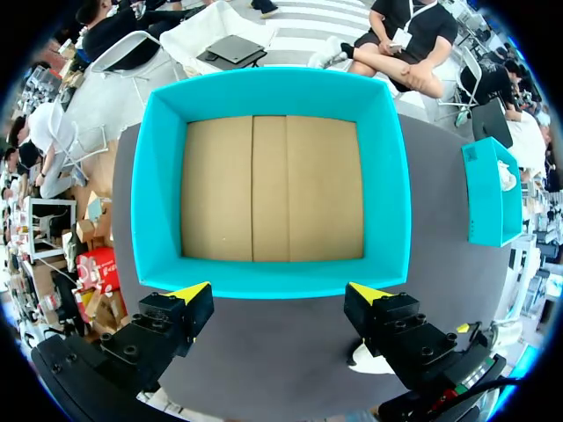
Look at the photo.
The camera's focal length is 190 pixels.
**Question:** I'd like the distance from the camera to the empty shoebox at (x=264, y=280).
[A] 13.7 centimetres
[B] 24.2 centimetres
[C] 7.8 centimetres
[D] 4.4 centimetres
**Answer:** B

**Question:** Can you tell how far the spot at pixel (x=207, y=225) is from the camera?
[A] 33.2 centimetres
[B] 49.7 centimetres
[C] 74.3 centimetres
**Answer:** A

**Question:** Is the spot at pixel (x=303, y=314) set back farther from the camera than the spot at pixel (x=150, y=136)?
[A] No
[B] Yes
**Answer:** B

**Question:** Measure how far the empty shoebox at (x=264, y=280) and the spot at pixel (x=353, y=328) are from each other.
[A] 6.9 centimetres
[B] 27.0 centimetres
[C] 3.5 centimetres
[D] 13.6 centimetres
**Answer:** B

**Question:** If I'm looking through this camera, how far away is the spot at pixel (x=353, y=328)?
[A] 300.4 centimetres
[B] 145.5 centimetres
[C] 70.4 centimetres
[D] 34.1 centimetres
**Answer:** D

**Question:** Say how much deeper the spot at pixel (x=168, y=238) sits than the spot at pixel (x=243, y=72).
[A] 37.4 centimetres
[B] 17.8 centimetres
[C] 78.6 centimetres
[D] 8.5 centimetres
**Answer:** D

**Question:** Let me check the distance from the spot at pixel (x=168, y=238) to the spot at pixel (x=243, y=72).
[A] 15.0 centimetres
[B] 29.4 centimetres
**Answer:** B

